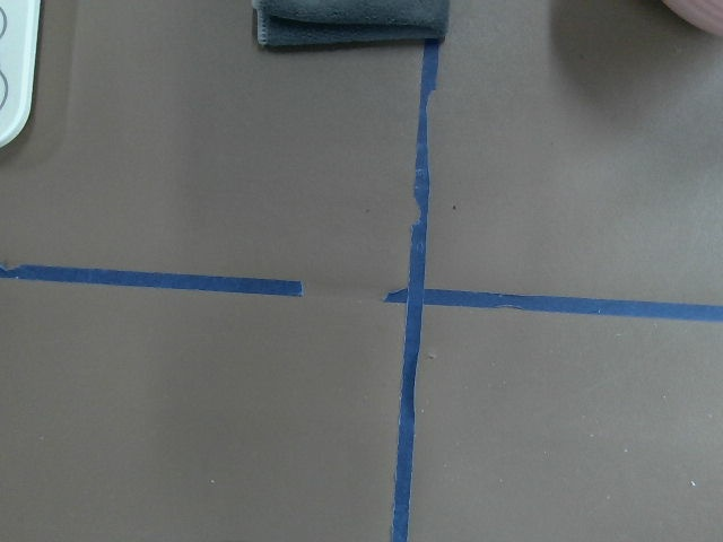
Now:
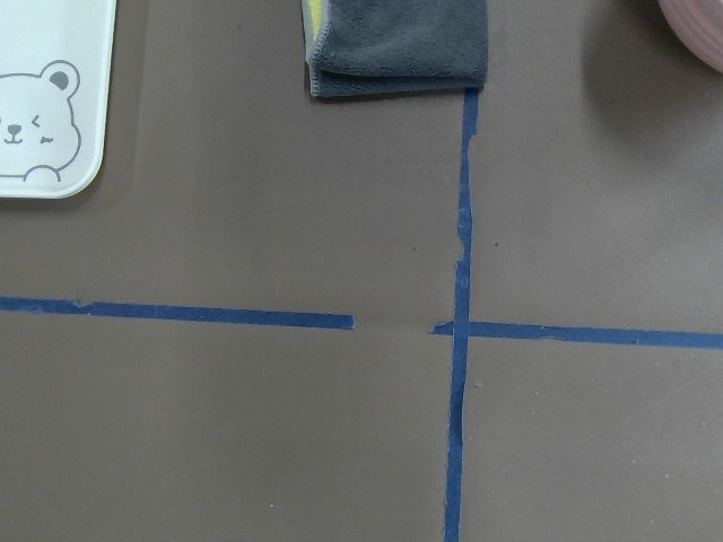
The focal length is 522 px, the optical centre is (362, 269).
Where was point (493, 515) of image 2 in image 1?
[445, 491]
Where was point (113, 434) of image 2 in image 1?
[44, 406]
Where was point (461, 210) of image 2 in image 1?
[418, 171]
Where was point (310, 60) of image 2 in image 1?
[256, 3]
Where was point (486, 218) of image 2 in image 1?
[444, 179]
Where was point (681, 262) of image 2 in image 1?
[647, 228]
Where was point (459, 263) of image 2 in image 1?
[414, 227]
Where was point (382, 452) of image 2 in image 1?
[330, 425]
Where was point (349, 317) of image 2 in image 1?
[297, 284]
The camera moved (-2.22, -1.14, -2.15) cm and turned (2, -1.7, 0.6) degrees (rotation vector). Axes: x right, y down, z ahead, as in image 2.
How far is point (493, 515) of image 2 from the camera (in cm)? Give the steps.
Same point in image 1: (445, 491)
Lens distortion: small
With the camera's turn undone = (445, 491) rotated by (-2, 1.7, -0.6) degrees = (465, 513)
Parallax in x = 465 - 493 = -28 px
Pixels from centre = 465 - 362 = 103 px
Depth = (focal length * move right - pixels from centre * move ahead) / parallax = (522 * (-2.22) - 103 * (-2.15)) / (-28) = (-1158.84 - (-221.45)) / (-28) = -937.39 / (-28) = 33.5 cm
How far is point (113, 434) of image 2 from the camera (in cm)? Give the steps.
Same point in image 1: (44, 406)
Lens distortion: small
With the camera's turn undone = (44, 406) rotated by (-2, 1.7, -0.6) degrees = (63, 426)
Parallax in x = 63 - 113 = -50 px
Pixels from centre = 63 - 362 = -299 px
Depth = (focal length * move right - pixels from centre * move ahead) / parallax = (522 * (-2.22) - (-299) * (-2.15)) / (-50) = (-1158.84 - 642.85) / (-50) = -1801.69 / (-50) = 36.0 cm
